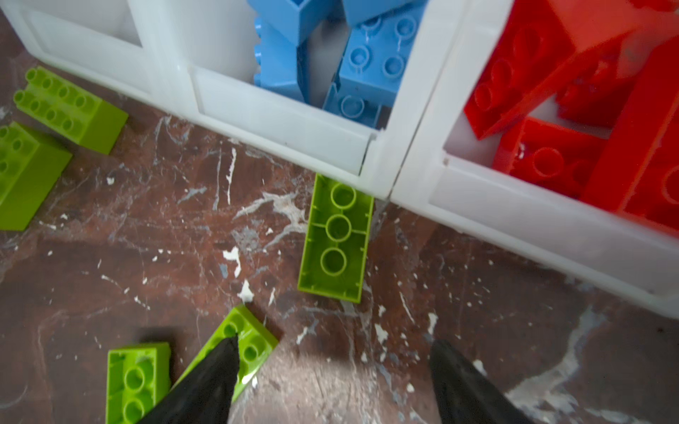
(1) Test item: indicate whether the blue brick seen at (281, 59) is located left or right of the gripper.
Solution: left
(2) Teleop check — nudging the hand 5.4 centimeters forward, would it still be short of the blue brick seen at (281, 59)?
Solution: yes
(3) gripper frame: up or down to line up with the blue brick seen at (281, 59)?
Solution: up
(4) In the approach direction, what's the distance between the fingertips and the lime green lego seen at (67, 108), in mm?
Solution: 112 millimeters
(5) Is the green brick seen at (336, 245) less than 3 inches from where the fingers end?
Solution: yes
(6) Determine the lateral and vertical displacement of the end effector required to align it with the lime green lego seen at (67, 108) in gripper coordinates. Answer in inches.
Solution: 6.8 inches left, 3.0 inches up
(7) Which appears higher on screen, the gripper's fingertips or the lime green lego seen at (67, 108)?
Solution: the lime green lego seen at (67, 108)
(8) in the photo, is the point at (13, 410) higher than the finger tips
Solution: no
